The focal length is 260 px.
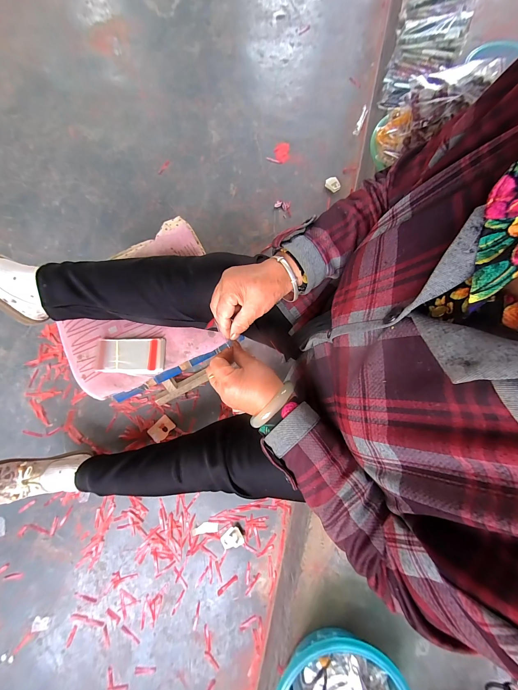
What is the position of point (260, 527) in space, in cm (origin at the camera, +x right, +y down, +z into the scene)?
(0.4, 49.1, 68.9)

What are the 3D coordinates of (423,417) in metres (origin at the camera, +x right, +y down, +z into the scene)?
(0.124, 0.054, 0.193)

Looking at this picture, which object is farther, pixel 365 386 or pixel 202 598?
pixel 202 598

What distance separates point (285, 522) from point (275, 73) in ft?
5.122

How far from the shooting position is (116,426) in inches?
29.08

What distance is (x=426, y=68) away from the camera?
70.1 centimetres

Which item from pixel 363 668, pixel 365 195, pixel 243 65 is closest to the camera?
pixel 365 195

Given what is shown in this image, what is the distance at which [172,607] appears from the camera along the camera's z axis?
25.90 inches

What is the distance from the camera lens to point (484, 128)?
190mm

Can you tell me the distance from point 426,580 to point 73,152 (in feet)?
4.666

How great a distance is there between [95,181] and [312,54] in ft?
3.251

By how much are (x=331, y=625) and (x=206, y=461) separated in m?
0.392

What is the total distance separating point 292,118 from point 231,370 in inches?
43.89

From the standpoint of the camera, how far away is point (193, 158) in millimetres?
926

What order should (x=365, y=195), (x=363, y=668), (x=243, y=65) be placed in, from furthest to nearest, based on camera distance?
(x=243, y=65)
(x=363, y=668)
(x=365, y=195)

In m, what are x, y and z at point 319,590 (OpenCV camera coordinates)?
(0.117, 0.476, 0.498)

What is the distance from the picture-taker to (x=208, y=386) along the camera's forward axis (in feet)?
2.478

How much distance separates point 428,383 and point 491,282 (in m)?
0.076

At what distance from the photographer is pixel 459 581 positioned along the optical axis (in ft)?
0.510

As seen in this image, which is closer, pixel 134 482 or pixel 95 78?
pixel 134 482

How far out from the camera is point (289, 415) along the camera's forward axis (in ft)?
1.000

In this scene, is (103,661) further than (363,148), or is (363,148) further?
(363,148)

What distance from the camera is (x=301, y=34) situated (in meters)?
1.031
